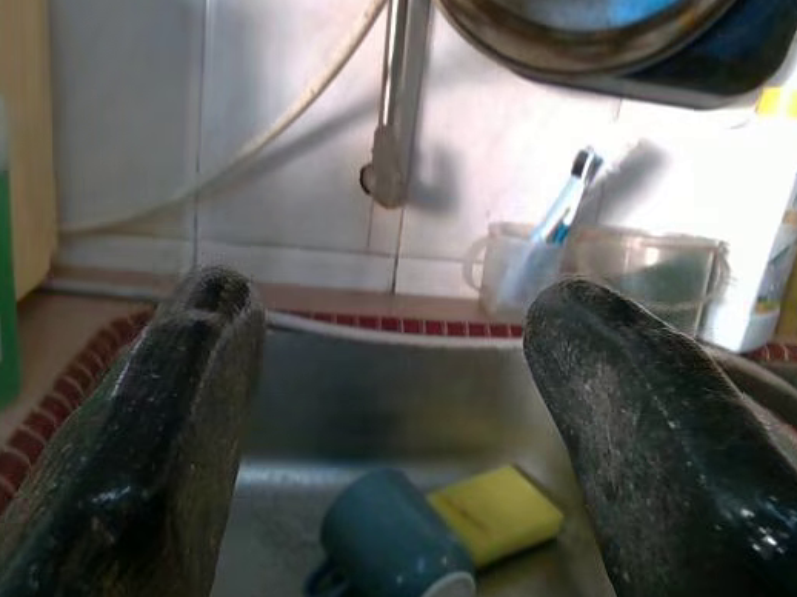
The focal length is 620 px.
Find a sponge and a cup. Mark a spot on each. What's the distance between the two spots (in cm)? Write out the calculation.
Sponge: pixel (494, 510), depth ≈ 50.0 cm
Cup: pixel (396, 556), depth ≈ 40.8 cm
Difference across the image ≈ 8.6 cm
Depth difference = 50.0 − 40.8 = 9.2 cm
Straight-line distance = √(difference across the image² + depth difference²) = √(8.6² + 9.2²) = 12.6 cm
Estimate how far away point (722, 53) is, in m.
0.518
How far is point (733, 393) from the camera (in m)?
0.067
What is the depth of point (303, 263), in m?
0.584
